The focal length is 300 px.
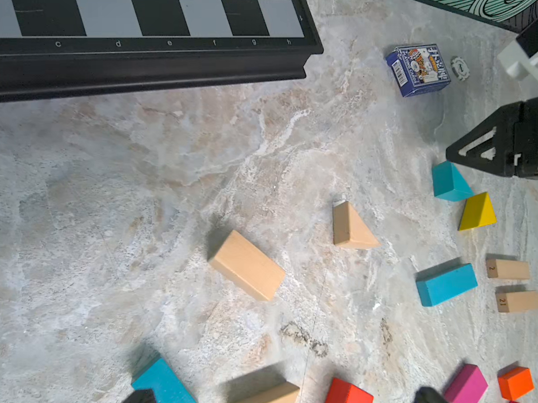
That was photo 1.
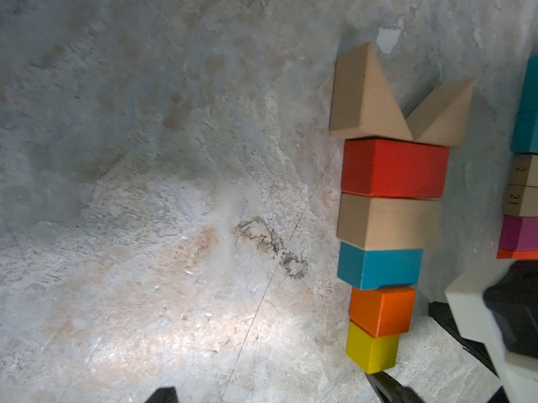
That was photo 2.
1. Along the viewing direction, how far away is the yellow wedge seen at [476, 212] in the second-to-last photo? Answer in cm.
38.6 centimetres.
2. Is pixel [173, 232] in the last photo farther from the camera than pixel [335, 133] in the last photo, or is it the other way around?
Pixel [335, 133] in the last photo.
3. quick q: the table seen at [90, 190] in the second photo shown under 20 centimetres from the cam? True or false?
True.
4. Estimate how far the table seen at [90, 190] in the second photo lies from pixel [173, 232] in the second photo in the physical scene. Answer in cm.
4.0 centimetres.
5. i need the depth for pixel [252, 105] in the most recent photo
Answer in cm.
16.5 centimetres.
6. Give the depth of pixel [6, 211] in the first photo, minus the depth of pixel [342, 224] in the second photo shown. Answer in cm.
3.2 centimetres.
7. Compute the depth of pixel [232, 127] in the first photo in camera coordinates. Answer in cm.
30.9 centimetres.
